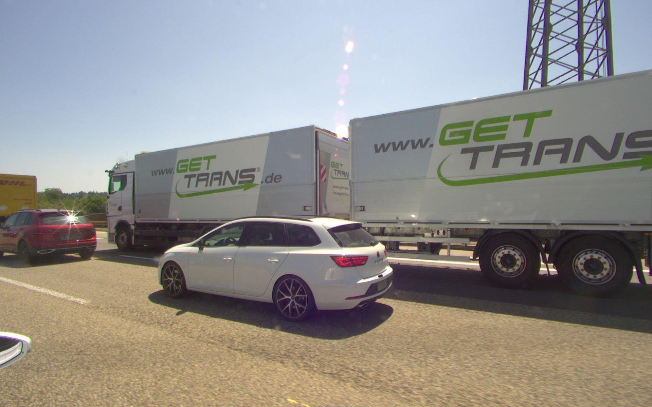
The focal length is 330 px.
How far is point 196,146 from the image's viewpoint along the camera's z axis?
11007 millimetres

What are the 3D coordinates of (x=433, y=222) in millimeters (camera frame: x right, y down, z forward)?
(2256, 262, 7038)

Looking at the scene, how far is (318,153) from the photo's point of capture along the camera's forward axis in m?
8.61

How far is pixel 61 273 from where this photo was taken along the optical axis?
8.30 meters

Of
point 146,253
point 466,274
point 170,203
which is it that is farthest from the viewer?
point 146,253

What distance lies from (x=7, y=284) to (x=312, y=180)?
704 centimetres

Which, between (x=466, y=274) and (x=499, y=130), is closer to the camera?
(x=499, y=130)

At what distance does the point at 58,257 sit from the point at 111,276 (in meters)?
5.41

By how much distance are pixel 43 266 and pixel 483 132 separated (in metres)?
11.9

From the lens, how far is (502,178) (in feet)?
21.0

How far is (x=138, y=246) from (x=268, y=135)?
7564mm

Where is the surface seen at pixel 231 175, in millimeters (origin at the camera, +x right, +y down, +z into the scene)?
(-2920, -1009, 10231)

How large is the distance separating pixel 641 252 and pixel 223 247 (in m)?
8.12

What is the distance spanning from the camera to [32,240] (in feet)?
32.3

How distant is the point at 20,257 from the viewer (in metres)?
11.4

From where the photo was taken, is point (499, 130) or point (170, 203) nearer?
point (499, 130)

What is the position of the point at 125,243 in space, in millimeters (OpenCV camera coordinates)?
(-7949, 1300, 13196)

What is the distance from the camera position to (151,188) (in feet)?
40.1

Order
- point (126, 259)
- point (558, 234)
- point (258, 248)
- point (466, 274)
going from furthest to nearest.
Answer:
point (126, 259)
point (466, 274)
point (558, 234)
point (258, 248)

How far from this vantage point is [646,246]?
223 inches

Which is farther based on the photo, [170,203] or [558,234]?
[170,203]

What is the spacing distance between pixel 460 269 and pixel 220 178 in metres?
7.47

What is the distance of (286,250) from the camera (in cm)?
478
